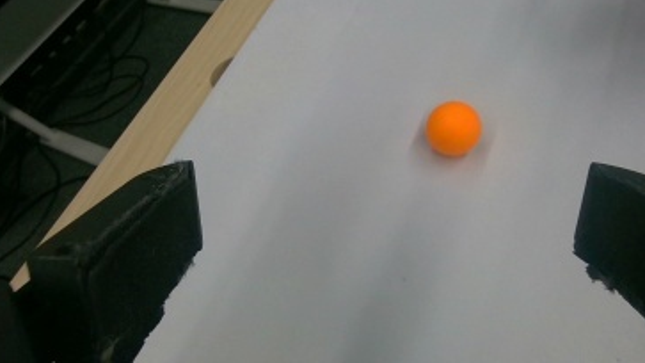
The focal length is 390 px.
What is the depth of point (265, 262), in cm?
29.0
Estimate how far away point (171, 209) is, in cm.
7.4
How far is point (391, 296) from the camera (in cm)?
25.9
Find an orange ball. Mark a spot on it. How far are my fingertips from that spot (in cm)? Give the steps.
Where the fingertips would meet: pixel (386, 175), depth ≈ 11.4 cm
Orange ball: pixel (453, 121), depth ≈ 27.1 cm
Ahead = object depth − fingertip depth = 27.1 − 11.4 = 15.7 cm
Right of the fingertips ≈ 6.1 cm
Down from the fingertips ≈ -2.7 cm
Distance = √(ahead² + right² + down²) = √(15.7² + 6.1² + (-2.7)²) = 17.1 cm
